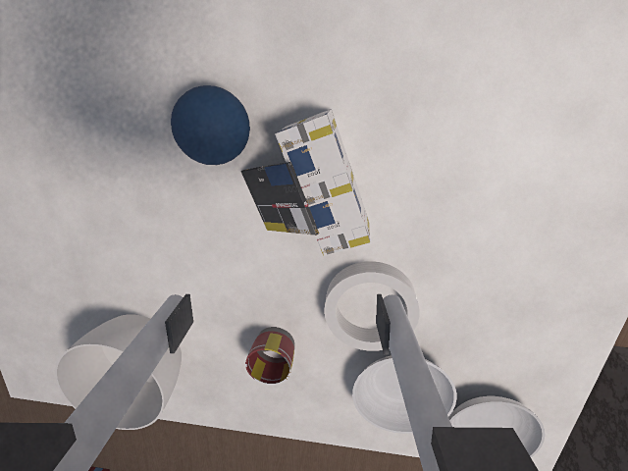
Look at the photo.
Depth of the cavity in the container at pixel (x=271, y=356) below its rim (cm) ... 4.0 cm
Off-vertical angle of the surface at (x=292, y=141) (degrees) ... 90 degrees
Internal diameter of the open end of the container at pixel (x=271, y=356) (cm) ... 4.9 cm
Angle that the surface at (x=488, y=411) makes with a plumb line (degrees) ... 90 degrees
